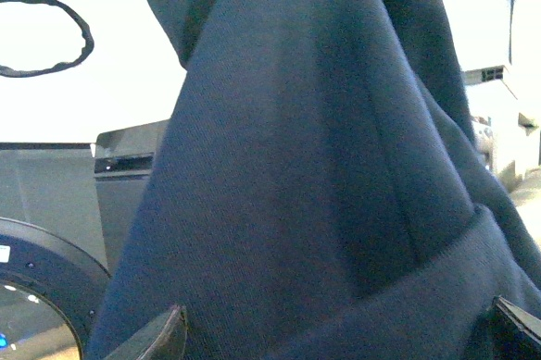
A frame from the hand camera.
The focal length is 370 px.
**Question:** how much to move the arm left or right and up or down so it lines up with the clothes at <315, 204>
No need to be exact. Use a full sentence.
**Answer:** The gripper is lined up with the clothes at <315, 204> once it moves 0 centimeters to the left and 2 centimeters up.

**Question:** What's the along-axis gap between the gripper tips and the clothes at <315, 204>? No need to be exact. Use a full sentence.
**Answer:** The axial distance from the jaws to the clothes at <315, 204> is 3 centimeters.

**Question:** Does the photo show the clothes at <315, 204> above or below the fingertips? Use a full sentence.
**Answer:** In the photo, the clothes at <315, 204> is above the fingertips.

